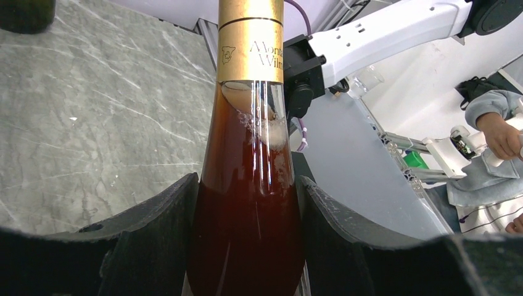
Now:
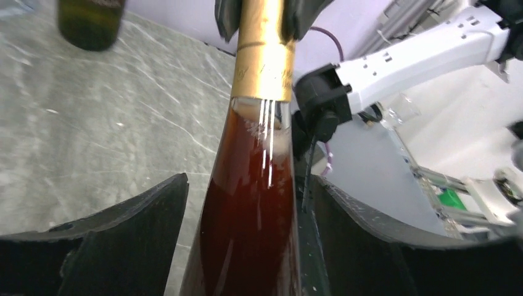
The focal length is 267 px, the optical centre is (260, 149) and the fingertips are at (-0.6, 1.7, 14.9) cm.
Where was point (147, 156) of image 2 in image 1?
[112, 151]
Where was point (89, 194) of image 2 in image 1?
[48, 203]
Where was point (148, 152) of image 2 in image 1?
[112, 146]
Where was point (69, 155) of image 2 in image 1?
[15, 161]
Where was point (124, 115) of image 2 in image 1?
[77, 107]
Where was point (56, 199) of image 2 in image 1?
[7, 215]
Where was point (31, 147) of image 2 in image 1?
out of view
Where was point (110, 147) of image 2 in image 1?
[66, 146]
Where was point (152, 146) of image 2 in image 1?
[115, 140]
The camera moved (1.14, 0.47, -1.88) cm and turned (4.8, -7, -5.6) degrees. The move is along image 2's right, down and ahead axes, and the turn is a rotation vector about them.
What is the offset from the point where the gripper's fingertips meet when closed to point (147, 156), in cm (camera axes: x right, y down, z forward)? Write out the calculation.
Same point in image 1: (112, 151)
Lens distortion: small
Without the rotation = (112, 151) rotated by (-4.8, 7, 5.6) degrees = (151, 161)
Disparity in y = 161 − 156 = 5 px, too small to triangulate
Depth by eye ≈ 31.8 cm
Right of the camera = (x − centre x) × depth / focal length = (147 − 260) × 31.8 / 267 = -13.5 cm
Down from the camera = (y − centre y) × depth / focal length = (156 − 149) × 31.8 / 267 = 0.8 cm
From the fingertips = (right, down, depth) − fingertips = (-13.5, 0.8, 31.8) − (-0.6, 1.7, 14.9) = (-12.9, -0.9, 16.9) cm
Between the fingers? no
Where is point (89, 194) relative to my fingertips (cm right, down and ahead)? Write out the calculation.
Same point in image 1: (48, 203)
Lens distortion: small
Without the rotation = (48, 203) rotated by (-4.8, 7, 5.6) degrees = (89, 203)
Disparity in y = 203 − 194 = 9 px, too small to triangulate
Depth by eye ≈ 25.9 cm
Right of the camera ≈ -16.8 cm
Down from the camera ≈ 4.4 cm
From the fingertips = (right, down, depth) − fingertips = (-16.8, 4.4, 25.9) − (-0.6, 1.7, 14.9) = (-16.2, 2.7, 11.0) cm
Between the fingers? no
